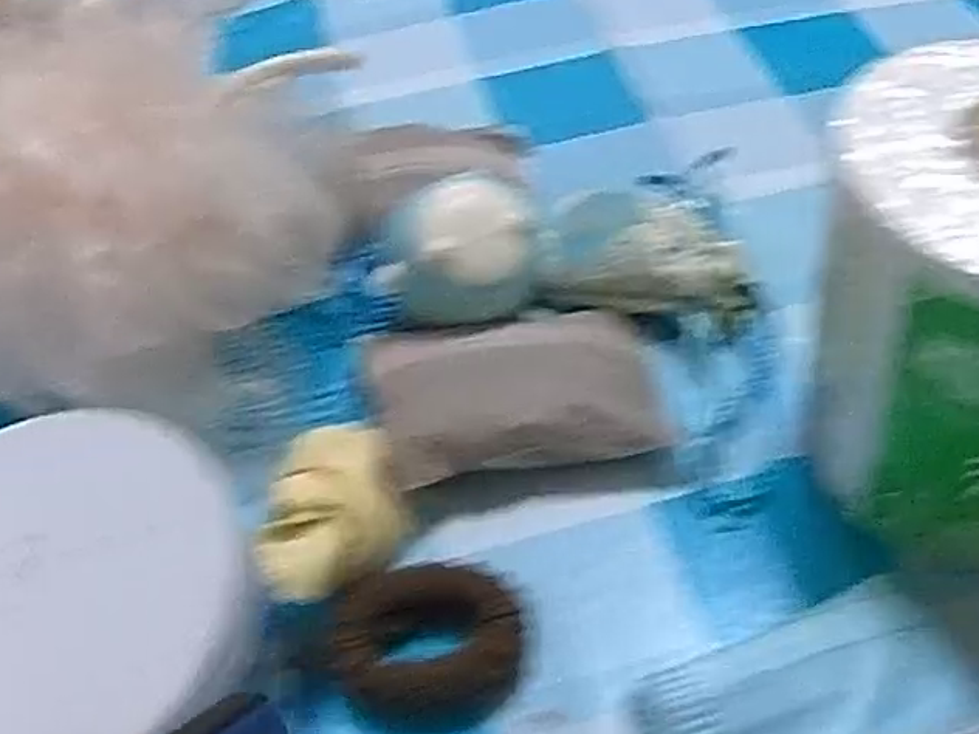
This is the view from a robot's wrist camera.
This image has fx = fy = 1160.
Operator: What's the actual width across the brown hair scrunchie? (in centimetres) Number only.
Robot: 4.8
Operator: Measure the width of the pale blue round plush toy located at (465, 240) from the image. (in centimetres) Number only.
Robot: 4.3
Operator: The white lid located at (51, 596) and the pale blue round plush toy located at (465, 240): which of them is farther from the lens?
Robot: pale blue round plush toy
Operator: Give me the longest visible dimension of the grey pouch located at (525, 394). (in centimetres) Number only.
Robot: 7.8
